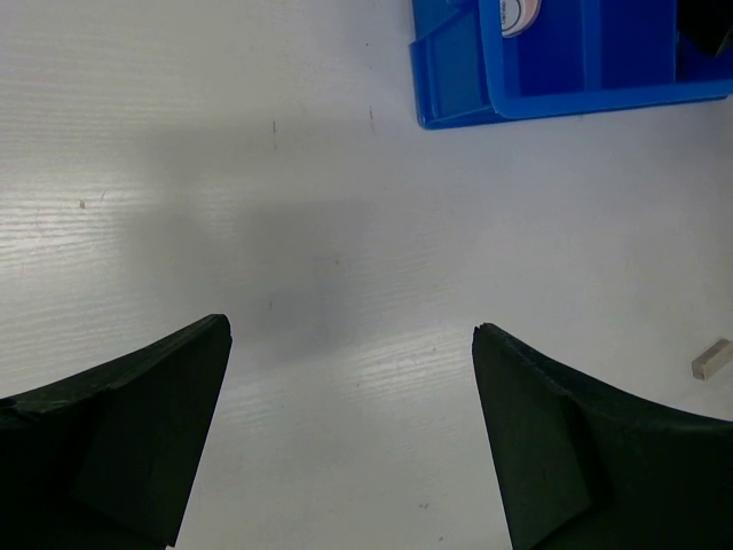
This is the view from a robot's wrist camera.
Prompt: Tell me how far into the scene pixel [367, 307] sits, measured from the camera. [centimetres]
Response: ~30.9 cm

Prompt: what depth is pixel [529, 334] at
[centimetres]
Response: ~37.2 cm

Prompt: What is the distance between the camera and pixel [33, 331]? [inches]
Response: ~9.2 in

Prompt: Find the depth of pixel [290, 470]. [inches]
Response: ~12.1 in

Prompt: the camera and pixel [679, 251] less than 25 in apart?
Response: yes

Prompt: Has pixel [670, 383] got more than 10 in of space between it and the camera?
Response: yes

